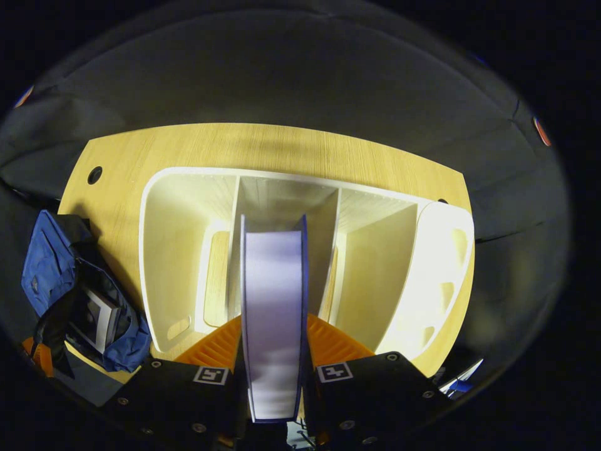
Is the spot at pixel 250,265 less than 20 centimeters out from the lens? yes
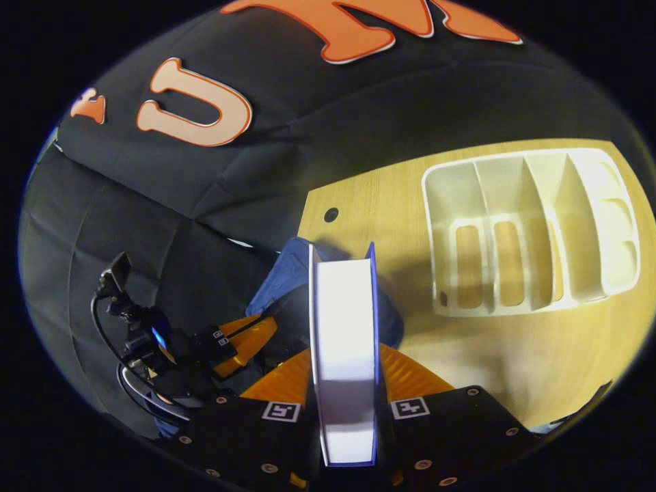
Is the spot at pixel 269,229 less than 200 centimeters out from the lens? yes
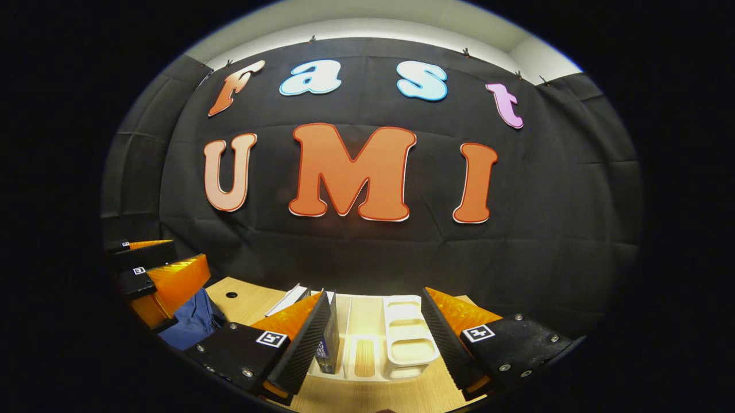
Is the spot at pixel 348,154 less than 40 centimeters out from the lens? no
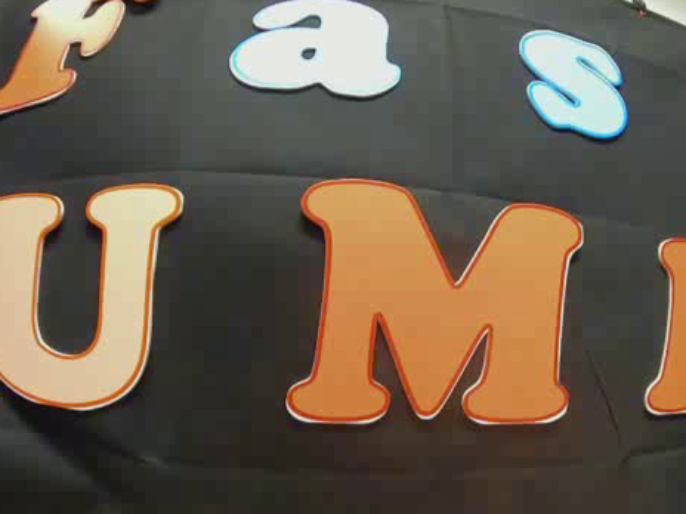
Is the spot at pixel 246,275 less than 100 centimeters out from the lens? yes
